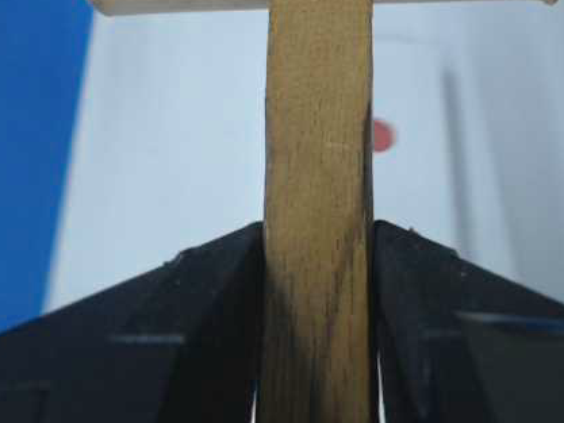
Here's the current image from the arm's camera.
**How far into the scene is point x=165, y=57, counting from the camera (centimetres)? Round it. Digits only.**
40

**Quick one: depth of point x=418, y=96 (centimetres)? Round it. Digits only.**
39

**How far does point x=165, y=57 sit from point x=190, y=176 (centimetres)? Round it. Digits only.**
7

